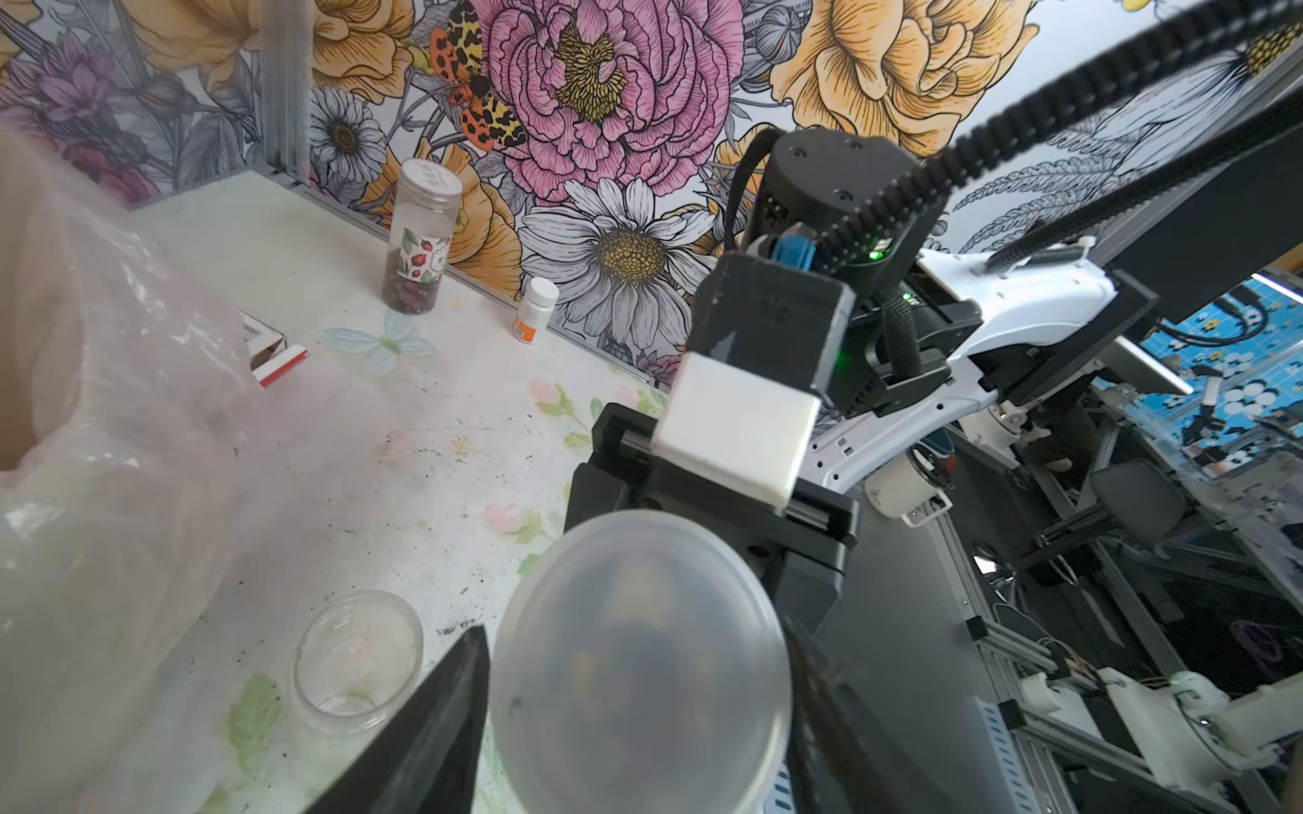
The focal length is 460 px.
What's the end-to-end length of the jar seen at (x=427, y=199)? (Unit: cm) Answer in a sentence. It's 17.3 centimeters long.
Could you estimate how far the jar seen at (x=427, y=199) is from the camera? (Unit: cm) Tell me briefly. Close to 49.4 centimeters.
